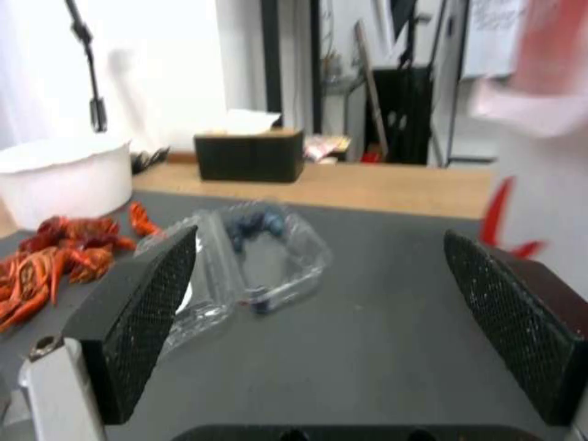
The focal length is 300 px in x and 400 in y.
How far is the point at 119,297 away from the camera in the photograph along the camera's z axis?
0.078 m

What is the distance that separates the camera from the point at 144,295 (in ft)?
0.268

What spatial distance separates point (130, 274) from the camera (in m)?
0.087

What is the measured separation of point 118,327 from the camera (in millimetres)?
72

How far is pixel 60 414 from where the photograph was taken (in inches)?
2.27

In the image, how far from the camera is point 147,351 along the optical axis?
3.28 inches

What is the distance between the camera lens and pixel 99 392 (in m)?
0.070

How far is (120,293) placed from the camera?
8.0cm
